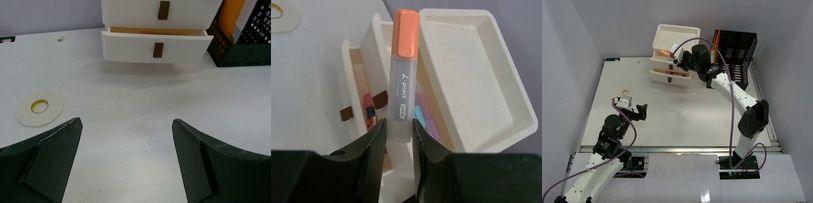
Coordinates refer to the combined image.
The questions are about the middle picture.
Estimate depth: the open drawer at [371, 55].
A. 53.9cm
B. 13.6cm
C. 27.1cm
C
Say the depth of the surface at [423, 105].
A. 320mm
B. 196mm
A
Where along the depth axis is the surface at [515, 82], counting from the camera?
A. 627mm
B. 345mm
B
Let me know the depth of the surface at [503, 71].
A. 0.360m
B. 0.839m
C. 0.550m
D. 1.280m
A
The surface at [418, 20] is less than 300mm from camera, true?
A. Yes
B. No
A
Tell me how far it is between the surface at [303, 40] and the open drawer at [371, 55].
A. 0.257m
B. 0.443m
A
